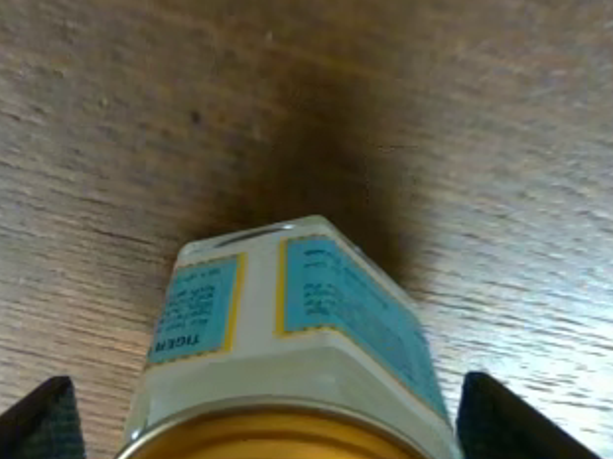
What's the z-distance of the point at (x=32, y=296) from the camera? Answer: 4.2 in
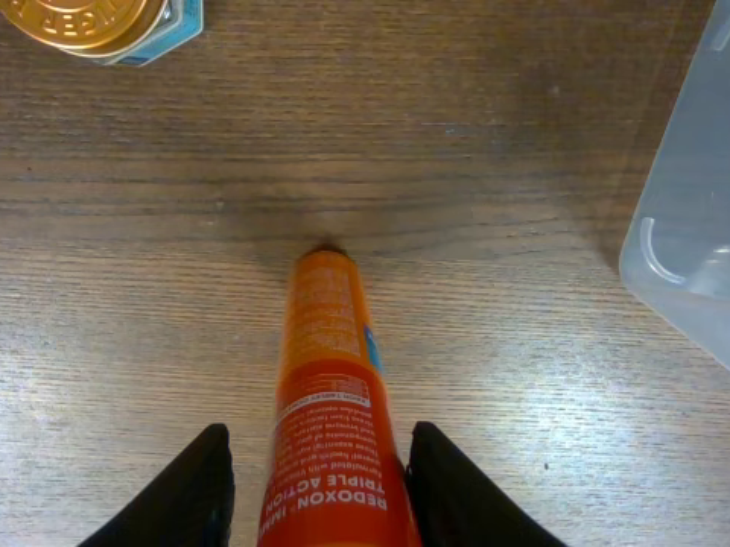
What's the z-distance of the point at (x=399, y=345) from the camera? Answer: 7.8 in
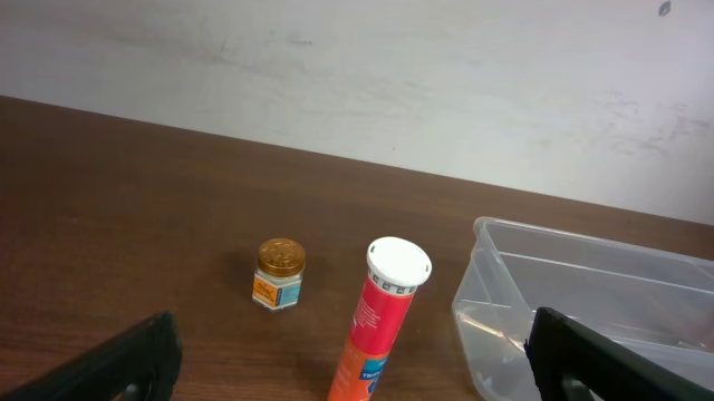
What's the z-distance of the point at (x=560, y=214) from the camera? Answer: 25.0 in
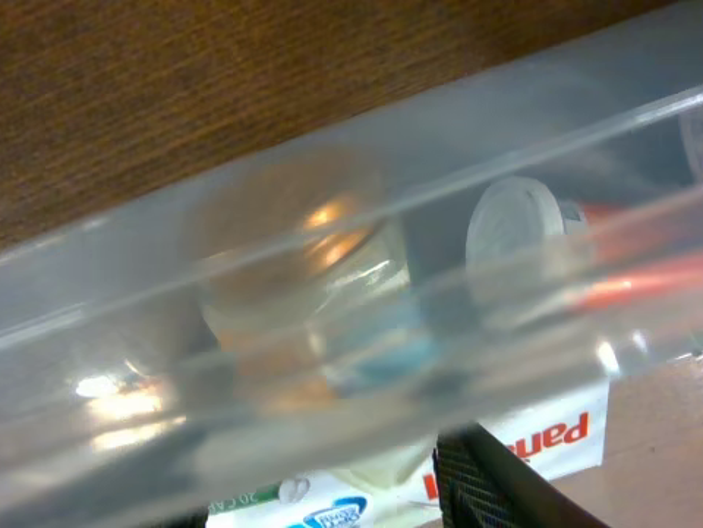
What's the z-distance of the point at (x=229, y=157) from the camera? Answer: 4.6 in
